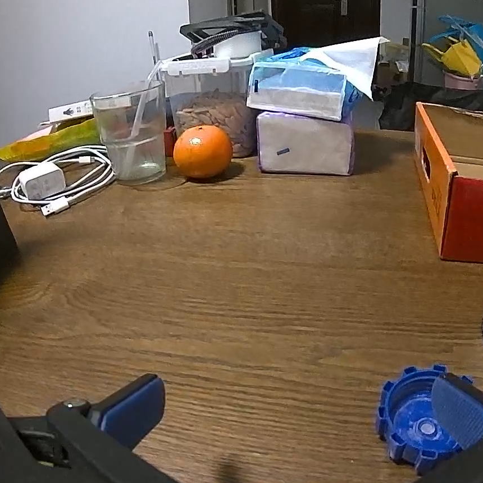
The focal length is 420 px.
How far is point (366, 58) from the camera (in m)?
0.41
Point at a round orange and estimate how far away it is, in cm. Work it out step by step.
Position in the image: (203, 151)
Opposite edges: (173, 152), (232, 152)
Span in the image = 232 - 173 = 59 px
Actual span ≈ 6.2 cm
Depth = focal length * actual span / span in the image = 420 * 6.2 / 59 = 44.1 cm
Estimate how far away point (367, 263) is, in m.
0.31
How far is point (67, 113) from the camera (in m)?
0.49
